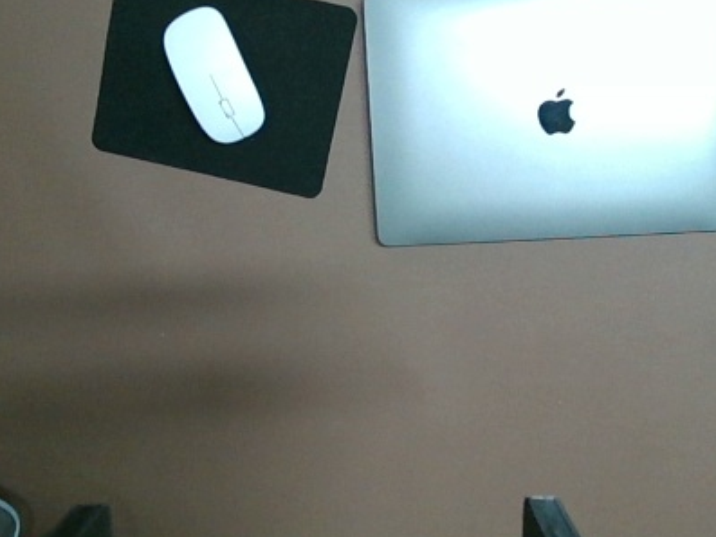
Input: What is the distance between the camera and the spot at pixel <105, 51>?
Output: Around 59.5 centimeters.
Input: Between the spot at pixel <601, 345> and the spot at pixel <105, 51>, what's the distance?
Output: Around 49.9 centimeters.
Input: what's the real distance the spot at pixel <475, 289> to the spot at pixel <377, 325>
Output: Around 9.1 centimeters.
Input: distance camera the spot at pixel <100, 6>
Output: Around 58.8 centimeters.
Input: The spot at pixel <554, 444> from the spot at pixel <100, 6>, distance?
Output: Around 55.2 centimeters.
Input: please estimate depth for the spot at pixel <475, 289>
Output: Around 60.9 centimeters.
